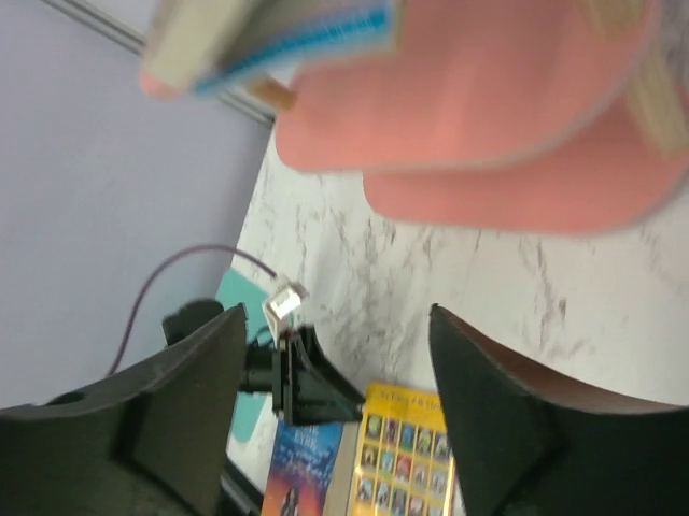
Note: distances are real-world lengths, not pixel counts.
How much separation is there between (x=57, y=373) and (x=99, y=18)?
0.655 metres

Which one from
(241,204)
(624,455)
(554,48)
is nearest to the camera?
(624,455)

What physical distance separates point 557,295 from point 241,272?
64.0 centimetres

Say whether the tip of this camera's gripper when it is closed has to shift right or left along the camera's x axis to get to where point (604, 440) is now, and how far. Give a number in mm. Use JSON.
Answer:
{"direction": "right", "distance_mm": 33}

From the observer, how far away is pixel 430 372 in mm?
502

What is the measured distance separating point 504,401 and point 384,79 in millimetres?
378

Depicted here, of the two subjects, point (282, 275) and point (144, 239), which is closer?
point (282, 275)

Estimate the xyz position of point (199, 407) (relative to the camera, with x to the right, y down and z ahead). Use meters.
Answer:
(-0.034, 0.036, 0.100)

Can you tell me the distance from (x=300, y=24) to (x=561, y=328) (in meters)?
0.375

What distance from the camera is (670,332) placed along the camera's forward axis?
34.7 centimetres

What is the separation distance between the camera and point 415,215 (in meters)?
0.561

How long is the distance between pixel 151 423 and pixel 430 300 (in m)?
0.479

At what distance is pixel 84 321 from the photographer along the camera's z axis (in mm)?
804

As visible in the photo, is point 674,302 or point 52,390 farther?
point 52,390

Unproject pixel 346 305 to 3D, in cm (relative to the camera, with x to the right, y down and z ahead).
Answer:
(0.5, 7.1, 63.8)

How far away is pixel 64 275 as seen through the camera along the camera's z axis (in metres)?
0.773

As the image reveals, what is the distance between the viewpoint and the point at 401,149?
35.9 centimetres

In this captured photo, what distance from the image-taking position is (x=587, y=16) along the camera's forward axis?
0.266 meters

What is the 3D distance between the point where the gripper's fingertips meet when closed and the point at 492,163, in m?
0.204

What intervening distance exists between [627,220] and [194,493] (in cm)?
40.9

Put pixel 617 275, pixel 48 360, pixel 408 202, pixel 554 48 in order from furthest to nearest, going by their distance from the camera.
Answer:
1. pixel 48 360
2. pixel 408 202
3. pixel 617 275
4. pixel 554 48

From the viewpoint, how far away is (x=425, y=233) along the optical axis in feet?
1.846

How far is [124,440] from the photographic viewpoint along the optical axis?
0.066m

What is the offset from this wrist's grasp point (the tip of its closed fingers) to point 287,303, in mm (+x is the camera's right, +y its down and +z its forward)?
(-62, 31, 342)

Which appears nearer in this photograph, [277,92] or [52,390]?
[277,92]

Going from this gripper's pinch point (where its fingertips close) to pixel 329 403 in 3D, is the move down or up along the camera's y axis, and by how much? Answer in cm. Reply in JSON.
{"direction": "down", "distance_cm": 14.3}

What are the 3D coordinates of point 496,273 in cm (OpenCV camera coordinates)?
(17.4, 1.7, 47.4)
